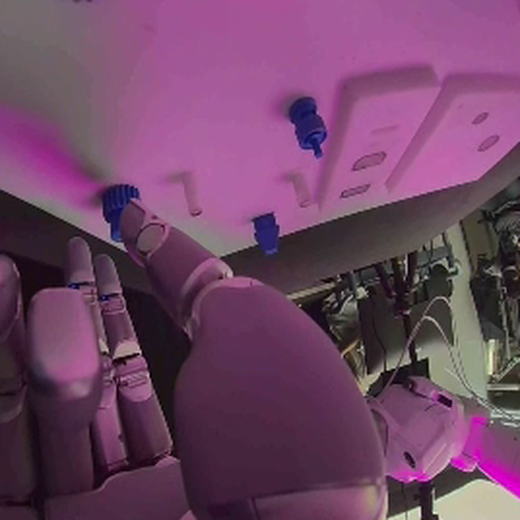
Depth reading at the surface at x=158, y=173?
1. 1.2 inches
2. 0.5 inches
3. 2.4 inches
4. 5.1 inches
4.
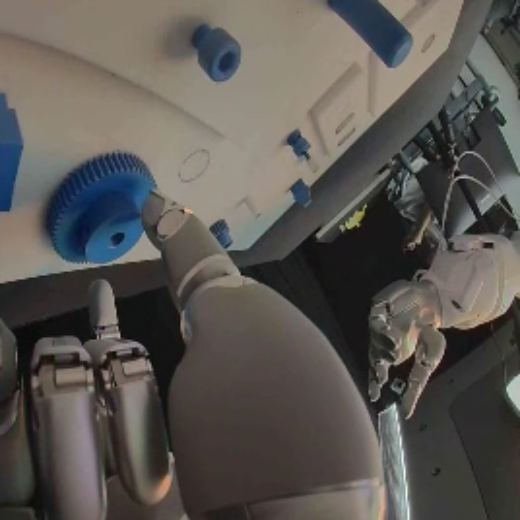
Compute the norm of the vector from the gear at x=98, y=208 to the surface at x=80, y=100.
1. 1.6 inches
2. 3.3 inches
1.
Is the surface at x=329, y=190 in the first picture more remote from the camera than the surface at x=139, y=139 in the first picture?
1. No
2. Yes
2.
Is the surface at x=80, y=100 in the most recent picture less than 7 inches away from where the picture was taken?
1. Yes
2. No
1.
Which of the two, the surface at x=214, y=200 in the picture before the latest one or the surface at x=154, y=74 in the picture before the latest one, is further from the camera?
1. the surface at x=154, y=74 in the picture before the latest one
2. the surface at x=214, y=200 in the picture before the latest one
2.
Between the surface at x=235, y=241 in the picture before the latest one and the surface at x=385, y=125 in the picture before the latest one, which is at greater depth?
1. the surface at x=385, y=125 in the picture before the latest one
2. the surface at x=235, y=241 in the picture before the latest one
2.
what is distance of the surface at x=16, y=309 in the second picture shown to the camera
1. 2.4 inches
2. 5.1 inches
2.
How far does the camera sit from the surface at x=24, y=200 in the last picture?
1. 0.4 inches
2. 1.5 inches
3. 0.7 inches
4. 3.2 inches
4.
